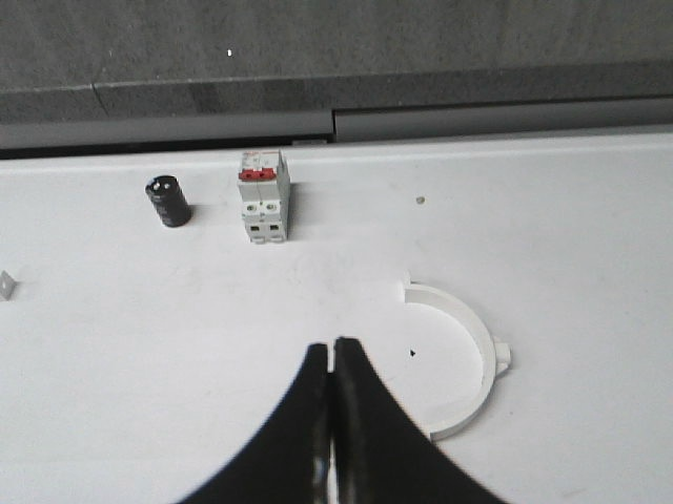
Query: For this photo, is the surface at x=200, y=195 or the surface at x=437, y=381 closer to the camera?
Result: The surface at x=437, y=381.
Query: What distance is there between the surface at x=200, y=195 and the surface at x=361, y=79?
Result: About 7.9 inches.
Query: Give me the depth of the surface at x=547, y=264.
Result: About 17.9 inches.
